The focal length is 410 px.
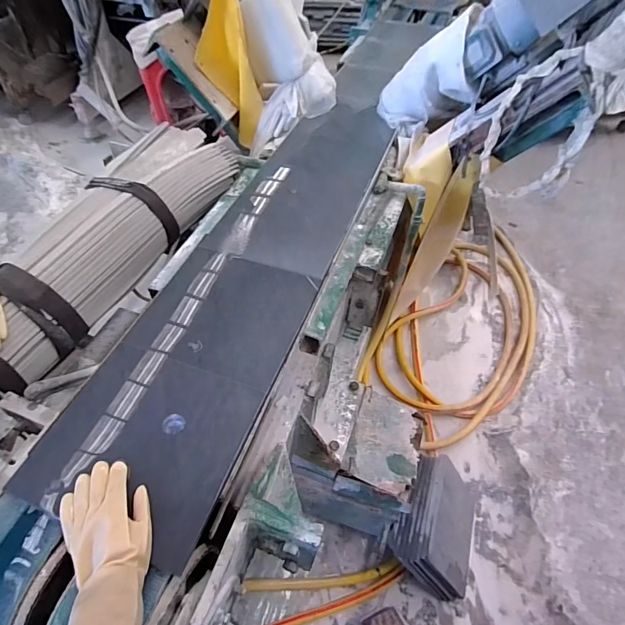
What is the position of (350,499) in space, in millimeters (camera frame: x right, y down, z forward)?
(94, 494, 1026)

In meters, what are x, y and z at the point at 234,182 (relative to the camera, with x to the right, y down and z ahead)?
(-0.239, -0.376, 1.241)

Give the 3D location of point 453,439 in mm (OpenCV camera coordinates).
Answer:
(496, 467, 1464)

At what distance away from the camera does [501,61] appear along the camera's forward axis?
1.222 meters

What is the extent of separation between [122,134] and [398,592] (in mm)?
2506

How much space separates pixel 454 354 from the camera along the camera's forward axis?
179.4 centimetres

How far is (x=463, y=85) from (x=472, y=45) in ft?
0.285

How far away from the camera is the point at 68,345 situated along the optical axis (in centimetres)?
94.9

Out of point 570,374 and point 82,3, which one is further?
point 82,3

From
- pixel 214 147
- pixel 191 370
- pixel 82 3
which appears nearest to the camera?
pixel 191 370

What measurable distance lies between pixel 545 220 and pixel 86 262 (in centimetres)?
239.4

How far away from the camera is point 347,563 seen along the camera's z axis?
3.858 feet

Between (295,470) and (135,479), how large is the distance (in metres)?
0.557

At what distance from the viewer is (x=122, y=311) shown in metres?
1.322

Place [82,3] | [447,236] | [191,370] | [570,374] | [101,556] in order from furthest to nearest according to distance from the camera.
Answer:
[82,3] > [570,374] > [447,236] > [191,370] > [101,556]

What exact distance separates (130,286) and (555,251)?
2124mm

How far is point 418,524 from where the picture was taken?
105.0 cm

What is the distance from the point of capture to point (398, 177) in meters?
1.264

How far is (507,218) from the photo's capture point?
248.8 cm

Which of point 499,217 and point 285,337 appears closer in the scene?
point 285,337

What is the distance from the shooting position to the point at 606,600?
120.4 centimetres

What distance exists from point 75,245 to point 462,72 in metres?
1.105

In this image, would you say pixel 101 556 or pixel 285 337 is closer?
pixel 101 556
